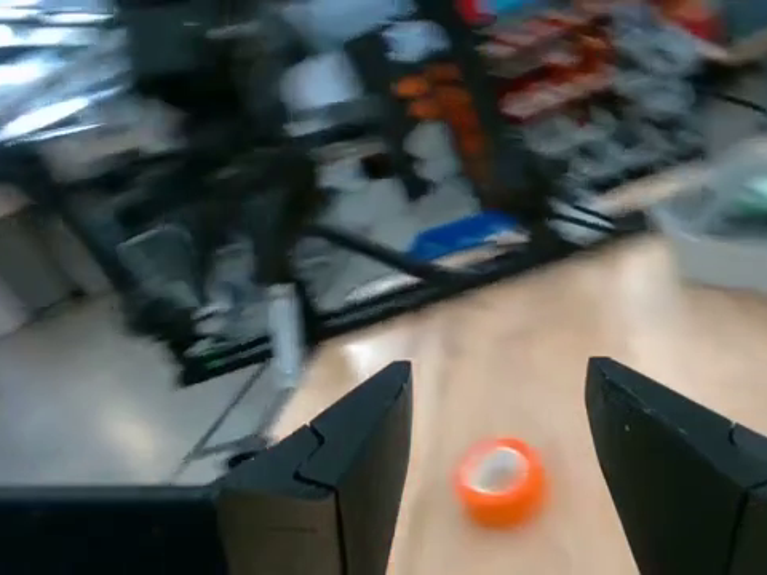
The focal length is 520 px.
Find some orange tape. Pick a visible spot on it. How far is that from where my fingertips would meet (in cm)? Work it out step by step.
Where the fingertips would meet: at (496, 377), depth ≈ 10.9 cm
Orange tape: at (500, 473), depth ≈ 38.3 cm
Ahead = object depth − fingertip depth = 38.3 − 10.9 = 27.4 cm
Right of the fingertips ≈ 3.0 cm
Down from the fingertips ≈ 11.8 cm
Straight-line distance = √(ahead² + right² + down²) = √(27.4² + 3.0² + 11.8²) = 30.0 cm
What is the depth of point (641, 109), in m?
2.173
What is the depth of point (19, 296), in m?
4.524
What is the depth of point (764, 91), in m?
2.448
